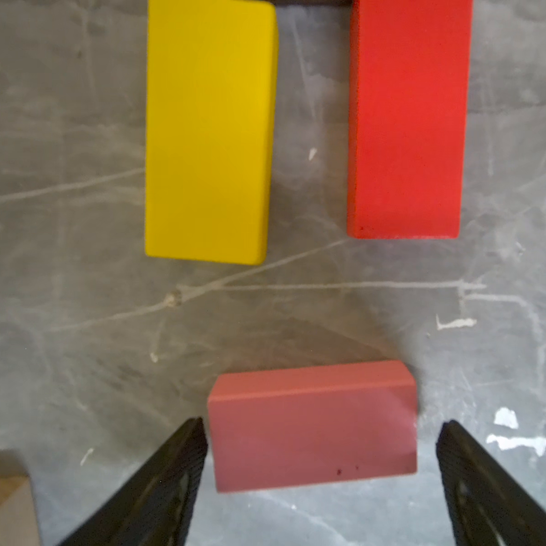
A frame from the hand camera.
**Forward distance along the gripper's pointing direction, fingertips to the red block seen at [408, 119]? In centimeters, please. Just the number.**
2.4

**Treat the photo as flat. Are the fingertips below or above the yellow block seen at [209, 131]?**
below

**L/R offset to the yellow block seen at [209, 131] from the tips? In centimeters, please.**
left 2.7

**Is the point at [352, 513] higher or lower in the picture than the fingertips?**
lower

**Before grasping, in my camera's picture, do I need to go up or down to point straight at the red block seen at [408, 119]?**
up

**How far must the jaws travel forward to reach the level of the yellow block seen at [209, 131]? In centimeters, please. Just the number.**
1.9

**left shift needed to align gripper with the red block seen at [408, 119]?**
no

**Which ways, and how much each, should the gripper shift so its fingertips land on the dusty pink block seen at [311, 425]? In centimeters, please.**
left 0.1 / up 1.0 / back 0.4

